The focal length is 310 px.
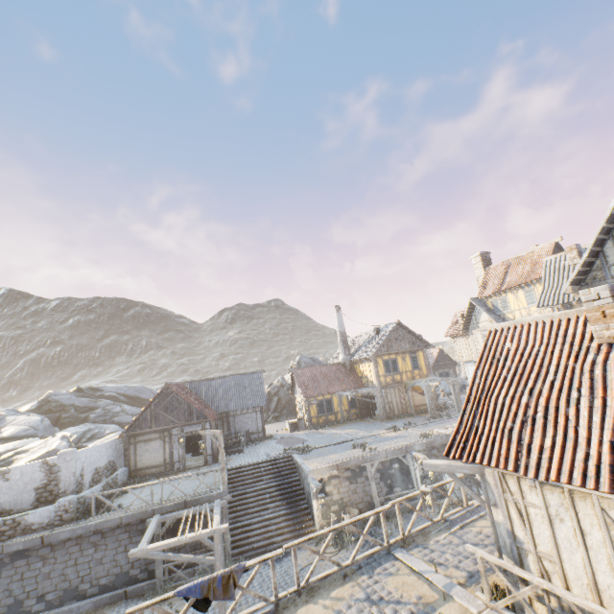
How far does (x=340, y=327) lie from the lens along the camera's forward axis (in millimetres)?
34438

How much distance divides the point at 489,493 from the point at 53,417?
132 ft

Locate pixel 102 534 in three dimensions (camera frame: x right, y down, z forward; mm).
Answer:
(-9643, 10727, 14453)

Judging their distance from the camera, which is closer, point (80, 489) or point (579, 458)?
point (579, 458)

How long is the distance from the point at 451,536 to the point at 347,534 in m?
8.14

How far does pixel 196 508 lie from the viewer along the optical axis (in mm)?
14898

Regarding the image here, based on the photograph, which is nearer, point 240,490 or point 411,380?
point 240,490

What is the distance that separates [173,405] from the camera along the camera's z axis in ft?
70.7

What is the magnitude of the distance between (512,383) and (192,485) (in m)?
17.5

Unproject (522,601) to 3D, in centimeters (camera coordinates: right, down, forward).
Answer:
(414, 566, 591)

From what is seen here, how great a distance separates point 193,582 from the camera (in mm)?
6926

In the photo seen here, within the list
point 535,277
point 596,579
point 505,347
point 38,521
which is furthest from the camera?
point 535,277

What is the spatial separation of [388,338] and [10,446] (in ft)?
102

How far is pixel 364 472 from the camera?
1820cm

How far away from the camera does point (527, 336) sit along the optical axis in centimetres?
820

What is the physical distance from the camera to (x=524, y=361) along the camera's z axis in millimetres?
7707

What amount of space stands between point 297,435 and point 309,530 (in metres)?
10.7

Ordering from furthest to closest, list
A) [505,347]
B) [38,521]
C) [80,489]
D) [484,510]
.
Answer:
[80,489], [38,521], [484,510], [505,347]

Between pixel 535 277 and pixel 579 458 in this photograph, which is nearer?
pixel 579 458

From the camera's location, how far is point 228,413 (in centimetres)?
2748

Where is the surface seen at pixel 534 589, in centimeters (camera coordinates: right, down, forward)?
(422, 523, 569)

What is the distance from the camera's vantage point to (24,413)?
28.1m

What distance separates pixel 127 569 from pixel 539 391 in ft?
60.5
